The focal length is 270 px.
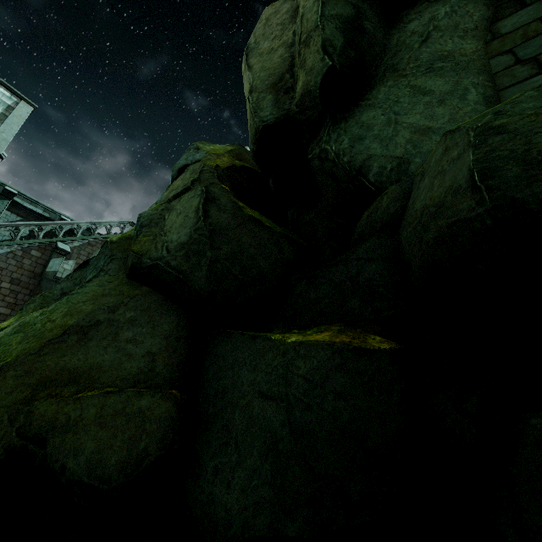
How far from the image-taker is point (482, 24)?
16.4 feet

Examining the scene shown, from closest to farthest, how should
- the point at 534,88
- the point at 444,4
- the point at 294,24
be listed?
1. the point at 534,88
2. the point at 444,4
3. the point at 294,24

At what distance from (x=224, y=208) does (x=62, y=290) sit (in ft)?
14.9

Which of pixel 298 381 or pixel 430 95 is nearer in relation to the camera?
pixel 298 381

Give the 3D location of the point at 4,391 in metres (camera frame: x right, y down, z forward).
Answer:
(-3.35, 1.52, 3.41)

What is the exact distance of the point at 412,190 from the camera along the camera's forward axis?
3490 millimetres

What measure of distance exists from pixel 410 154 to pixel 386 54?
10.1 feet

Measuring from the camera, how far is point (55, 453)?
3.10 meters

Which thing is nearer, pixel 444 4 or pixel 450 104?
pixel 450 104

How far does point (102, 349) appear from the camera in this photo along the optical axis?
4.18 metres

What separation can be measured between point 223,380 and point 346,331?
69.2 inches

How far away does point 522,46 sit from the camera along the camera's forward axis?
174 inches

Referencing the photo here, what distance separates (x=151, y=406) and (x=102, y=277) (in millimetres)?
2809

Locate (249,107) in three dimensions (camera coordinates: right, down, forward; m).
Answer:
(-0.52, -3.95, 6.53)

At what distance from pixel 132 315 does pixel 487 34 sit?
8.01 metres

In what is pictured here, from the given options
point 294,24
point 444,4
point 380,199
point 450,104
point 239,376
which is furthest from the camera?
point 294,24

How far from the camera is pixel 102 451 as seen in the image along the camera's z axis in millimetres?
3162

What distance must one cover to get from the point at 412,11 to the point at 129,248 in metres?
8.11

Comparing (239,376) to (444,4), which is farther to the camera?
(444,4)

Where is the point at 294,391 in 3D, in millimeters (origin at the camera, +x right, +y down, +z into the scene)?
(235, 1220, 2740)

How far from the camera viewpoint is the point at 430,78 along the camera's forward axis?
4836 mm

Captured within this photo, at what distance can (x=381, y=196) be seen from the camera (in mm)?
4113

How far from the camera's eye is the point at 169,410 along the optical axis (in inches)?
140
